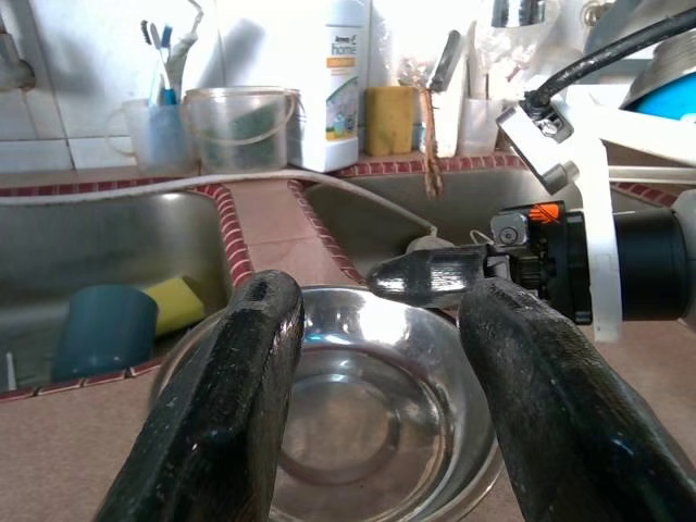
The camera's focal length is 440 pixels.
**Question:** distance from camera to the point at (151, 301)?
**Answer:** approximately 43.2 centimetres

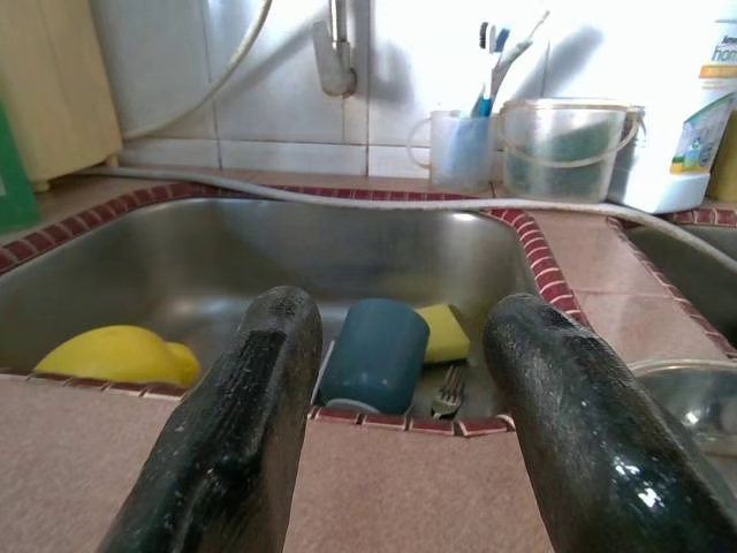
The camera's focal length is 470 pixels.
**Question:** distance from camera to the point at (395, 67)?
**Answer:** approximately 51.4 centimetres

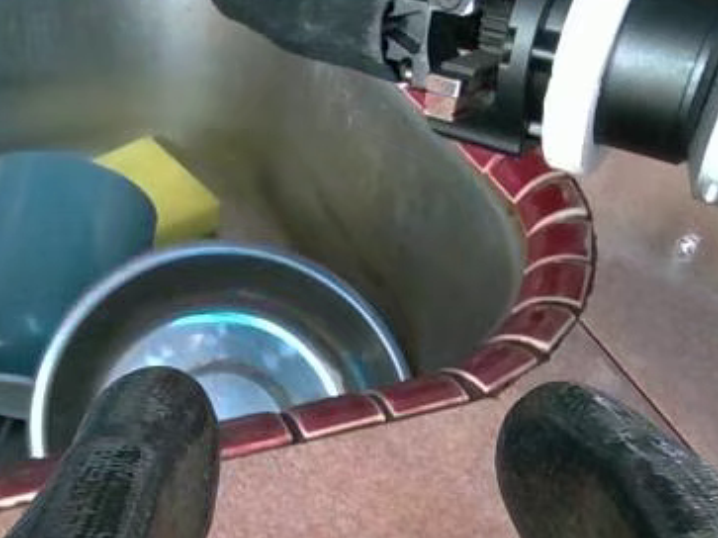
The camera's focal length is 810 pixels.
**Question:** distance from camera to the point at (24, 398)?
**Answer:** approximately 30.5 centimetres

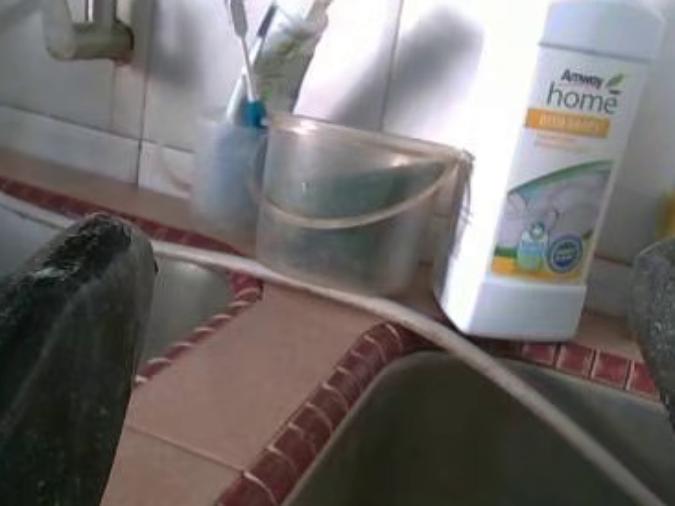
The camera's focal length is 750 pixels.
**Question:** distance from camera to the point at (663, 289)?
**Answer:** approximately 9.3 centimetres

